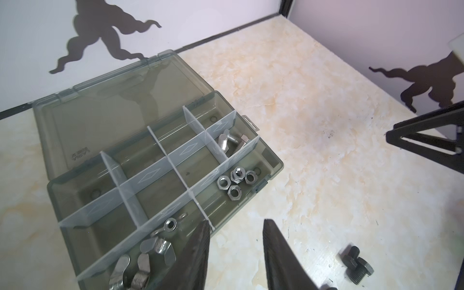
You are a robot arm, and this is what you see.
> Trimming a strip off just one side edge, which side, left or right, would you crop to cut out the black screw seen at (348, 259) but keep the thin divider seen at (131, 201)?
right
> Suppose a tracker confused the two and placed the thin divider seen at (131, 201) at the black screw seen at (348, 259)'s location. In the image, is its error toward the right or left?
right
